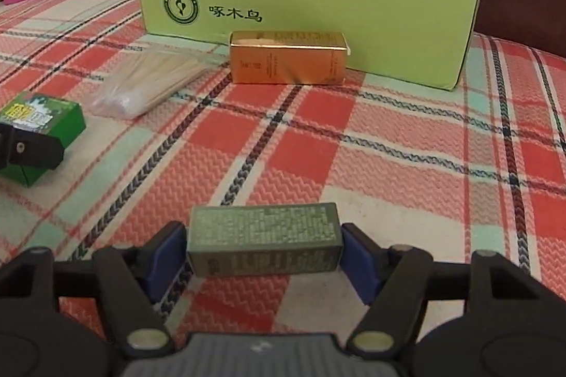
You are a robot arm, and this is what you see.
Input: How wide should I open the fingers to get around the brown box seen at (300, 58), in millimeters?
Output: 36 mm
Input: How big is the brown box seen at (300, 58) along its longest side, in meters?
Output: 0.078 m
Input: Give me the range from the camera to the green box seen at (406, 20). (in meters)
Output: 0.241 m
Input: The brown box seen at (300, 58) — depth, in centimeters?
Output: 25.5 cm
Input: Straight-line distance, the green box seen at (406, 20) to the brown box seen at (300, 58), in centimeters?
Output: 7.9 cm
